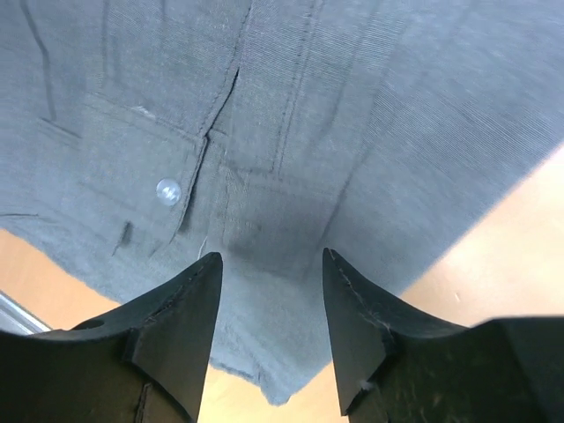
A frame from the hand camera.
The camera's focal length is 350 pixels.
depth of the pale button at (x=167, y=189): 6.1in
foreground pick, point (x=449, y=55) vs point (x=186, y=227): point (x=449, y=55)
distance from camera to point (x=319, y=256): 6.0in
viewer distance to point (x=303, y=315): 6.6in
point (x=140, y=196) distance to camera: 6.3in
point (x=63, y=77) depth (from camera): 6.1in
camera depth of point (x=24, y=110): 6.8in
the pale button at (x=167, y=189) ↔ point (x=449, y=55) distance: 4.7in
